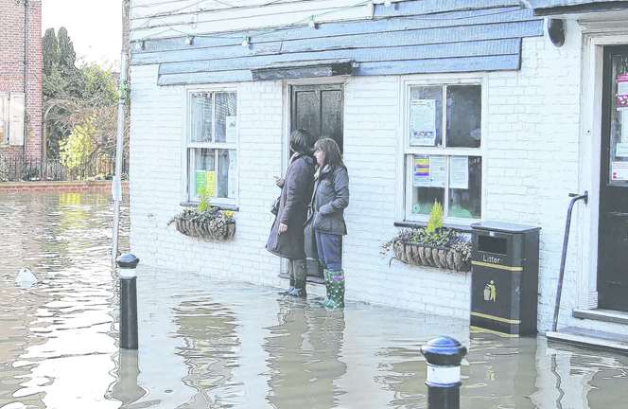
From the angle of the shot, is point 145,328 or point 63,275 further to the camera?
point 63,275

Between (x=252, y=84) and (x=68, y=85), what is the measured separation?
30.7m

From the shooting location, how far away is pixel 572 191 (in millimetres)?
10239

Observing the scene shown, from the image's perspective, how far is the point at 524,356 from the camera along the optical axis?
948 cm

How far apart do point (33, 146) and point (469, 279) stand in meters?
29.0

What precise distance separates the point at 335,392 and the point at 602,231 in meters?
3.41

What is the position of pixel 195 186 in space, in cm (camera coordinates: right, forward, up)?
(-161, 1470, 24)

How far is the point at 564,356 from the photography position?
31.0ft

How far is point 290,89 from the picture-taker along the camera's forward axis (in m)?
13.3

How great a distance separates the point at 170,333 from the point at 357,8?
434 centimetres

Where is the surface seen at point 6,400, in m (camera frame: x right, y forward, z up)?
(-2.18, 7.70, -1.39)

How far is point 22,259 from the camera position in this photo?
624 inches

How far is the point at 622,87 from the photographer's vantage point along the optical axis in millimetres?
10046

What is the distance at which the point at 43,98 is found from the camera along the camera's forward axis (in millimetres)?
38995

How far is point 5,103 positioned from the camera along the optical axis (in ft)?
121

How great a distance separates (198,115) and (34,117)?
80.0 ft

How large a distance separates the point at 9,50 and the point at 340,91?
87.7ft

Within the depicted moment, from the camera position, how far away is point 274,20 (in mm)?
13259

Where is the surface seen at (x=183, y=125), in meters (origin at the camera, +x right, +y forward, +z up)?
(-1.76, 14.71, 1.07)

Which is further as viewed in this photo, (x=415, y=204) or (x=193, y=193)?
(x=193, y=193)

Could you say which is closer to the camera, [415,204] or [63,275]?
[415,204]
